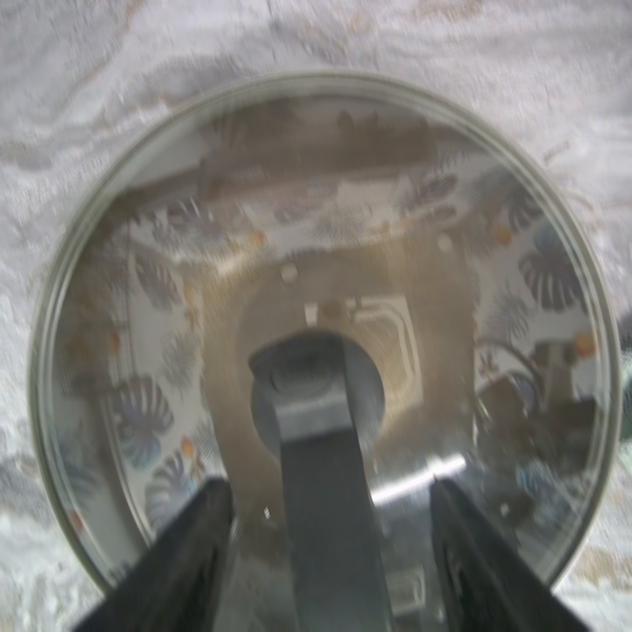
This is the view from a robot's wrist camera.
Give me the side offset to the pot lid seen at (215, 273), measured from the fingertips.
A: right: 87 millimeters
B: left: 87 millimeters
B

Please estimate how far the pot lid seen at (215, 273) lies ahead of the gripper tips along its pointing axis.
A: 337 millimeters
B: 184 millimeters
B

